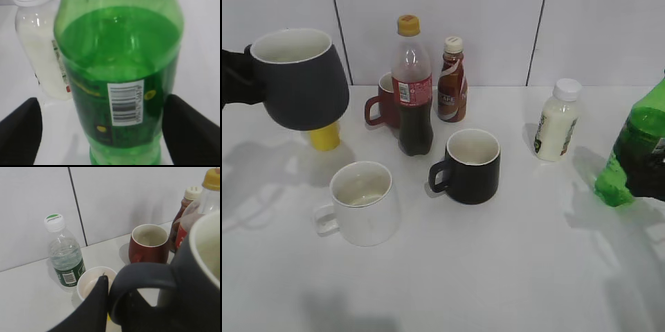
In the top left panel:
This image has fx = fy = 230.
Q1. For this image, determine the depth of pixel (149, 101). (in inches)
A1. Approximately 4.2 in

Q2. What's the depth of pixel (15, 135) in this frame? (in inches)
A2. Approximately 3.6 in

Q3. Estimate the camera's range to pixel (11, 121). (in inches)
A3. Approximately 3.7 in

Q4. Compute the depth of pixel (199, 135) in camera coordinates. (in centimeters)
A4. Approximately 8.4 cm

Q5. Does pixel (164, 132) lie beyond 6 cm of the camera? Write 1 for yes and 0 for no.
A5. 1

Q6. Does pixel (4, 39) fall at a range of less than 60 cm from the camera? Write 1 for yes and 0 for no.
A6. 1

